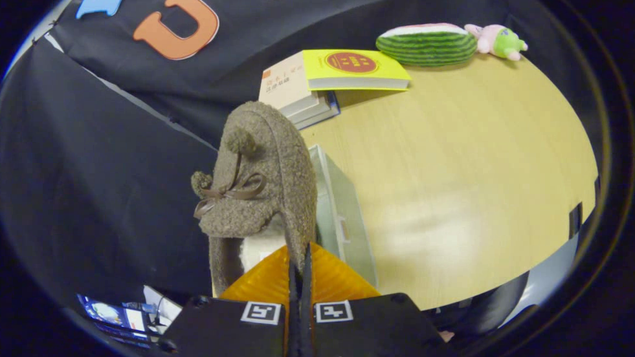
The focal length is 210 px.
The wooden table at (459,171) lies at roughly 34.6 centimeters from the camera.
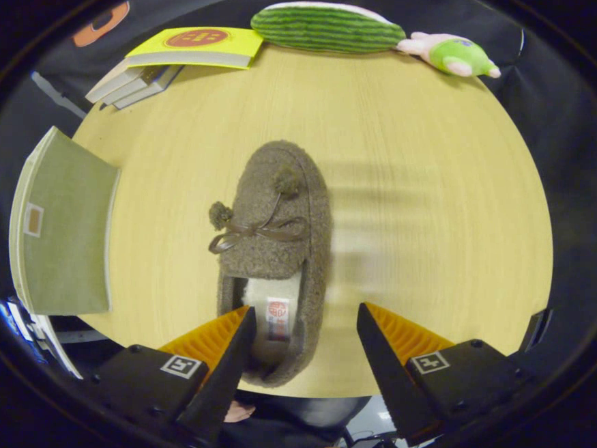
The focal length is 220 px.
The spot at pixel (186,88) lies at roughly 30.9 centimeters from the camera.
